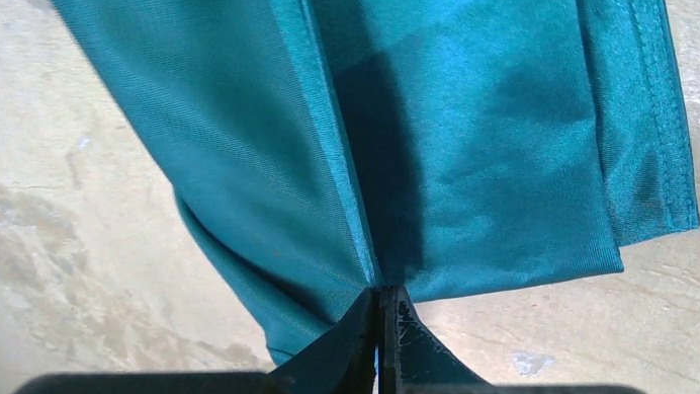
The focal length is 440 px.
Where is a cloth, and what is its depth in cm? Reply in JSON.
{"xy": [413, 130], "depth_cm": 14.5}
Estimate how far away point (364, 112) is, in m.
0.146
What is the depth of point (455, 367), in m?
0.083
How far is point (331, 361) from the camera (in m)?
0.086
